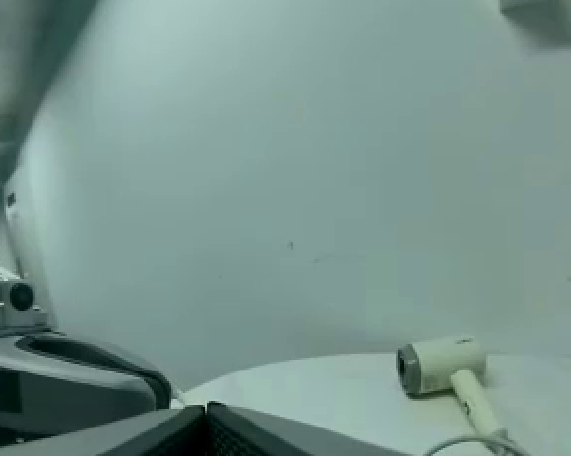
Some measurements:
Q1. The hair dryer at (438, 364): less than 20 inches from camera? Return JSON.
A1. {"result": true}

Q2. How far is point (327, 244) from where the picture was taken, in inches? Return JSON.
A2. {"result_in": 24.1}

Q3. If I'm looking through this camera, how far away is point (479, 309), in inches? Return JSON.
A3. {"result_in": 18.5}

Q4. Tell me which of point (386, 146) and point (134, 95) is more distant from the lens. Return JSON.
A4. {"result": "point (134, 95)"}

Q5. Can you tell how far point (184, 323) is from the camera, in inches? Return JSON.
A5. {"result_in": 35.4}

Q6. What's the camera's distance to point (436, 97), in inches? Return JSON.
A6. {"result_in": 18.6}

Q7. distance camera point (36, 248)
[inches] Return JSON.
A7. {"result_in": 73.5}

